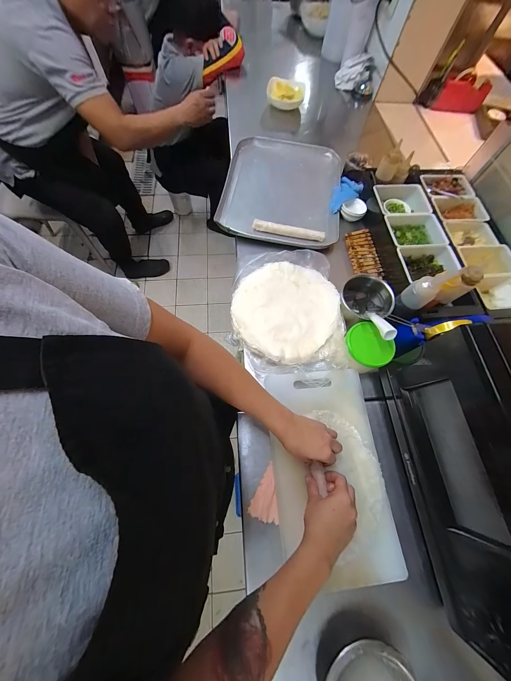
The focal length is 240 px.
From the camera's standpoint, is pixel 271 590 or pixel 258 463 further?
pixel 258 463

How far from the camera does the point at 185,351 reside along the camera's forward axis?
329 millimetres

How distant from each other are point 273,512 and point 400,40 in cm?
144.2

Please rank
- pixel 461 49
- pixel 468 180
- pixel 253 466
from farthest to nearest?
pixel 461 49 > pixel 468 180 > pixel 253 466

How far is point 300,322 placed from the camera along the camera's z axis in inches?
22.00

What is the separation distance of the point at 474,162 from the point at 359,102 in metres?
0.594

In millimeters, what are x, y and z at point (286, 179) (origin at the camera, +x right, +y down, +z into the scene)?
(102, -531, 794)

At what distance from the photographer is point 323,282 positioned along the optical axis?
1.969ft

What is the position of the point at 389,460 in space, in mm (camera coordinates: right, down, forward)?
(283, 254, 510)

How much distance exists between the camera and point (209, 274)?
63.23 inches

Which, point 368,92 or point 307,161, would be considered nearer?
point 307,161

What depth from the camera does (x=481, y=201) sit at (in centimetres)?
65.6

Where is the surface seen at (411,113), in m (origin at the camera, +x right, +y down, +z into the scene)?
(0.639, -0.931, 0.988)

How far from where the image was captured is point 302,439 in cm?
39.3

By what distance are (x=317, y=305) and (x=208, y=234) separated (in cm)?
143.7

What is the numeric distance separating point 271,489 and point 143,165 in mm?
2387

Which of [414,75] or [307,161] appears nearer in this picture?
[307,161]

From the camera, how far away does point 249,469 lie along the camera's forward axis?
1.555 ft

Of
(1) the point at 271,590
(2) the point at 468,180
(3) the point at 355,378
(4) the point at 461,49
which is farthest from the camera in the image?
(4) the point at 461,49

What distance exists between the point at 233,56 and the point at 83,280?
1.315m

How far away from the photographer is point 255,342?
0.537 m

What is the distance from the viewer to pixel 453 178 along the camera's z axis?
2.236ft

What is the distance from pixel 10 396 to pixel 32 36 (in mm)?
1205
